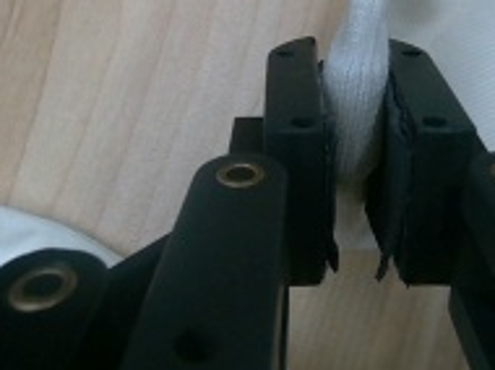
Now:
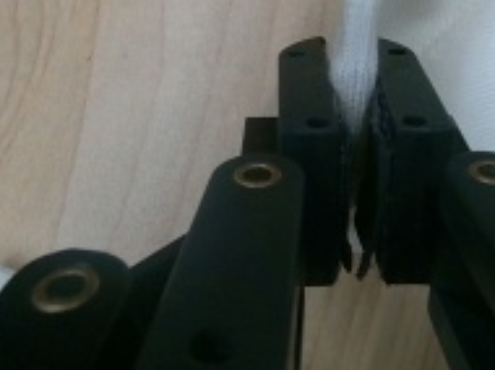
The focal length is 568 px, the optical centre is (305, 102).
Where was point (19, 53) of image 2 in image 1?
out of view
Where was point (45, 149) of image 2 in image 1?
[11, 102]
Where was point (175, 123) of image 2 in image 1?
[127, 79]
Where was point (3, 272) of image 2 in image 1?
out of view
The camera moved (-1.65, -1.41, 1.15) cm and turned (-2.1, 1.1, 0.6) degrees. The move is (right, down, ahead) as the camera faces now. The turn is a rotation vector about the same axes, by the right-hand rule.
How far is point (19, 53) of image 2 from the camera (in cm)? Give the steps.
Same point in image 1: out of view, so can't triangulate
Estimated depth ≈ 13.0 cm
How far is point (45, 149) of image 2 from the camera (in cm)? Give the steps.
Same point in image 1: (11, 102)
Lens distortion: small
Corrected for the turn = (11, 102) rotated by (2.1, -1.1, -0.6) degrees = (-3, 84)
Disparity in y = 84 - 149 = -65 px
Pixels from centre = 84 - 102 = -18 px
Depth = (focal length · move down - pixels from centre · move ahead) / disparity = (568 · (-1.41) - (-18) · 1.15) / (-65) = (-800.88 - (-20.7)) / (-65) = -780.18 / (-65) = 12.0 cm
